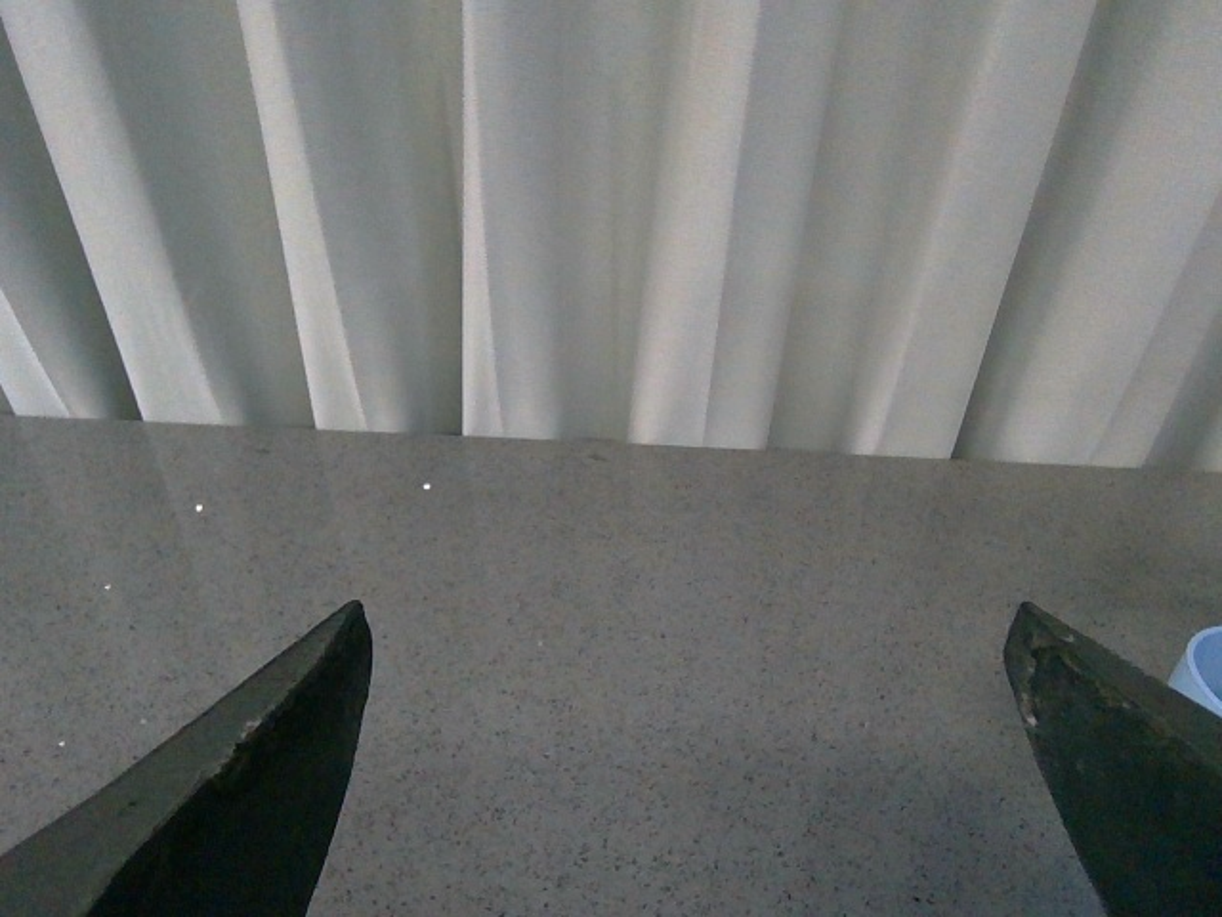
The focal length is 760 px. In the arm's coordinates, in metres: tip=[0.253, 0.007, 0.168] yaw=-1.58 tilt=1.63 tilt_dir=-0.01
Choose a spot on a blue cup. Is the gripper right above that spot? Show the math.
Blue cup: pixel (1203, 669)
Spot straight below the gripper: below the image
Offset right in the image ≈ 0.272 m
Offset up in the image ≈ 0.190 m
Image right, in the arm's axes = (cos(yaw), sin(yaw)) = (cos(-1.58), sin(-1.58)) = (-0.009, -1.000)
Image up, in the arm's axes = (-sin(yaw), cos(yaw)) = (1.000, -0.009)
Move = offset right × image right + offset up × image up = 0.272 × (-0.009, -1.000) + 0.190 × (1.000, -0.009) = (0.188, -0.274) m
Target = tip + move = (0.253, 0.007) + (0.188, -0.274) = (0.441, -0.267) m
Length of the move = √(0.188² + (-0.274)²) = 0.332 m
Lined up (within 0.02 m)? 0.332 ≥ 0.02, so no
